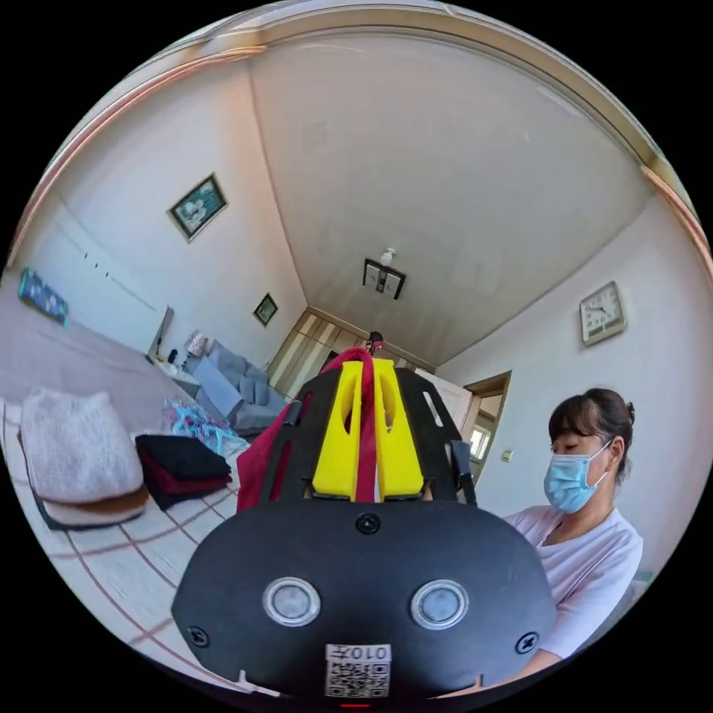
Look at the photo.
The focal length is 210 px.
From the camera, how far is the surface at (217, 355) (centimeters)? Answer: 240.9 cm
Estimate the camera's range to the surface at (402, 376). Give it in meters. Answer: 0.108 m
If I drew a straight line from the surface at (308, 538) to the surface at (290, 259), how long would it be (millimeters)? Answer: 3993 mm
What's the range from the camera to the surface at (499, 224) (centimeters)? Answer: 133.9 cm
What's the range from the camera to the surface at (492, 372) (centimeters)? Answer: 225.6 cm
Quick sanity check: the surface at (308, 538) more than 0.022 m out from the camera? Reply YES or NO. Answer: YES
